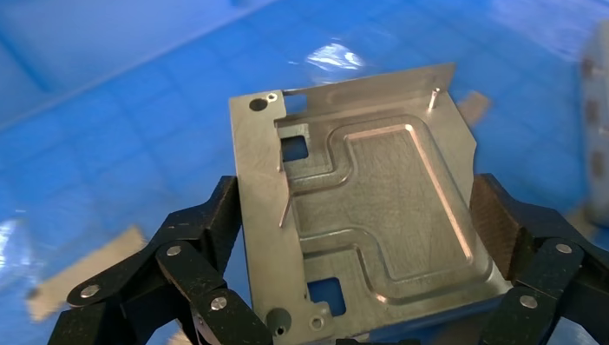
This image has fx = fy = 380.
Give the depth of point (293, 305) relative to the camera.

The camera sees point (293, 305) at a depth of 14.0 cm.

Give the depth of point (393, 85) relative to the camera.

The camera sees point (393, 85) at a depth of 20.8 cm.

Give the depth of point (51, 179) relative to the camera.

The camera sees point (51, 179) at a depth of 25.1 cm.

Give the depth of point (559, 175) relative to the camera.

The camera sees point (559, 175) at a depth of 21.2 cm.

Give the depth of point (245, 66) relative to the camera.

The camera sees point (245, 66) at a depth of 29.1 cm.

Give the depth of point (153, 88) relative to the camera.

The camera sees point (153, 88) at a depth of 28.9 cm.

